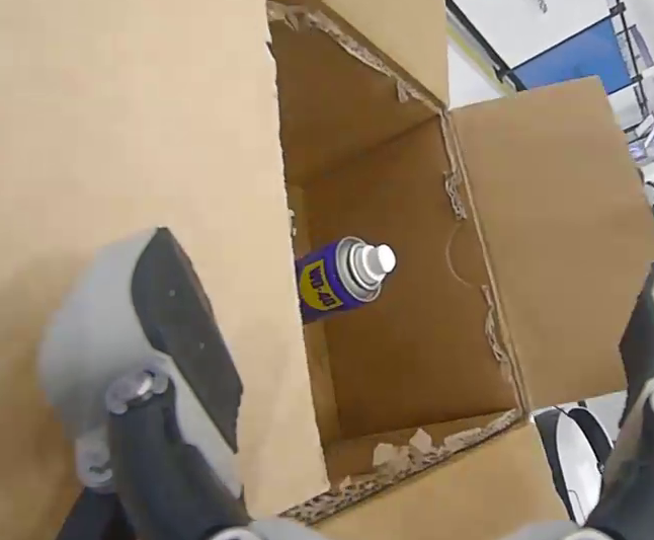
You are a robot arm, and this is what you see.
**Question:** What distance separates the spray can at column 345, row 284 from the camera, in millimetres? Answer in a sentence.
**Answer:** It's about 304mm away.

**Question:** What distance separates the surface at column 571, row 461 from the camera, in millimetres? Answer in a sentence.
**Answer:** It's about 1683mm away.

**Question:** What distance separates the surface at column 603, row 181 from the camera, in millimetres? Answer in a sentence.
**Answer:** It's about 310mm away.

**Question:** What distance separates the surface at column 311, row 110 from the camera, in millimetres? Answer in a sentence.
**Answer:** It's about 332mm away.

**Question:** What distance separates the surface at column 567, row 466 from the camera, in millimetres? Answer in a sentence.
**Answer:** It's about 1664mm away.

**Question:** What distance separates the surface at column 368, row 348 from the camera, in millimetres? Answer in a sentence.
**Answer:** It's about 378mm away.

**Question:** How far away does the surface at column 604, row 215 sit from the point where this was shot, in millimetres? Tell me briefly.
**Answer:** Maybe 306mm.

